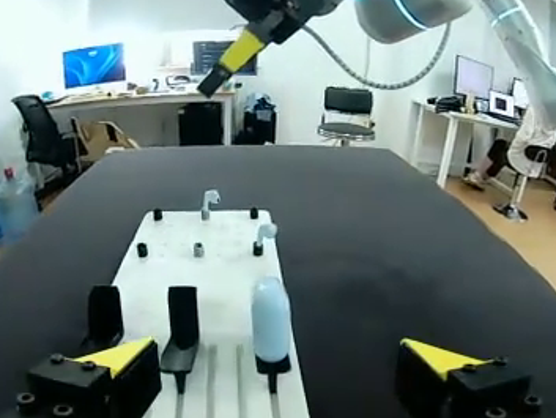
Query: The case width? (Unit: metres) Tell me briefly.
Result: I'd estimate 0.022 meters.
